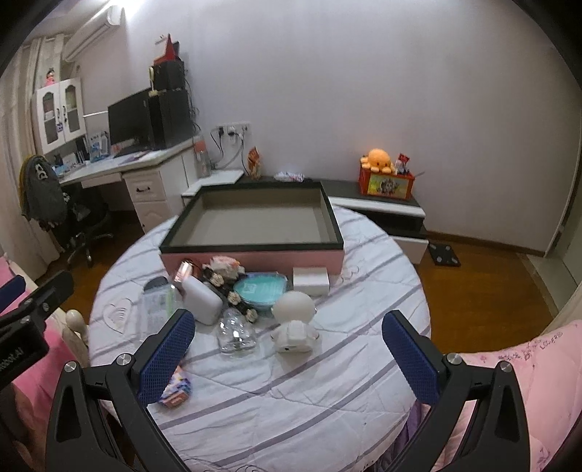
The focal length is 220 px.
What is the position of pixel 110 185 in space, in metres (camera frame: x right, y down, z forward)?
(-1.841, -0.663, 1.731)

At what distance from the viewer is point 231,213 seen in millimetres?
482

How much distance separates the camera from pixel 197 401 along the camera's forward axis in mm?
186

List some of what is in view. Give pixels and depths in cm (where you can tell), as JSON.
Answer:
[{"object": "small white box", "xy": [311, 281], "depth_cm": 30.4}, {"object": "teal dish", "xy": [262, 289], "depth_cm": 28.5}, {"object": "pink box", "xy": [254, 259], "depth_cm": 31.8}, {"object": "clear jar", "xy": [235, 335]}, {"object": "white case", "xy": [202, 303], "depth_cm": 25.7}, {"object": "round table", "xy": [327, 381], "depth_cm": 20.9}]

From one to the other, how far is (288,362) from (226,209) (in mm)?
373

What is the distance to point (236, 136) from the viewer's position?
1.364m

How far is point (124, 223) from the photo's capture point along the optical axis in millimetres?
1852

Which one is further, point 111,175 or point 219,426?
point 111,175

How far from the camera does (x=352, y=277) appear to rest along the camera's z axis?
13.15 inches

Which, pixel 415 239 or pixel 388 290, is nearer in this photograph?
pixel 388 290

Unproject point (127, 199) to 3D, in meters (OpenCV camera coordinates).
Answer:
(-1.609, -0.497, 1.820)

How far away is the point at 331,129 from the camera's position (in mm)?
1267

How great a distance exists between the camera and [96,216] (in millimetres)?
1409

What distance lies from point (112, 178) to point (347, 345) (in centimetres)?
152.4

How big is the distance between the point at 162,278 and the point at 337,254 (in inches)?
10.86

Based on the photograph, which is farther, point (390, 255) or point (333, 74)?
point (333, 74)

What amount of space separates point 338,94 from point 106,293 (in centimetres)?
146.0

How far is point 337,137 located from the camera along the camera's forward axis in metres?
1.295
